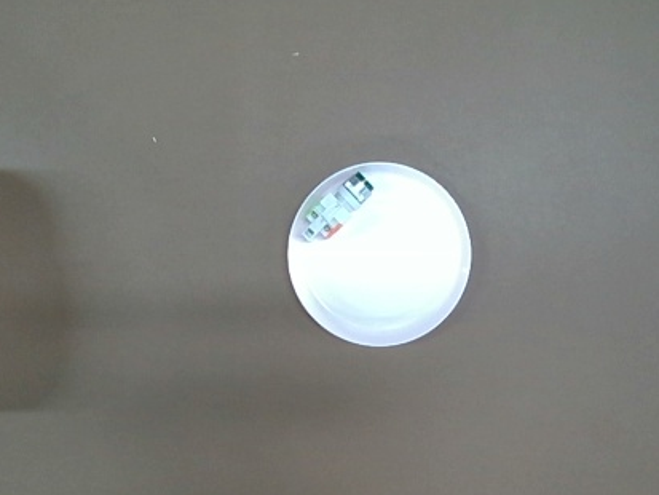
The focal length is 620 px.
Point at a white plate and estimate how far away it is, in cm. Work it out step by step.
Location: (380, 281)
Opposite edges: (288, 254), (471, 254)
Apparent span = 471 - 288 = 183 px
Real span ≈ 18.5 cm
Distance = focal length * real span / apparent span = 620 * 18.5 / 183 = 62.7 cm
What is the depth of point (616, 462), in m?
0.66
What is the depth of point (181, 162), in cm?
62.9
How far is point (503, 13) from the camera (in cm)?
60.1
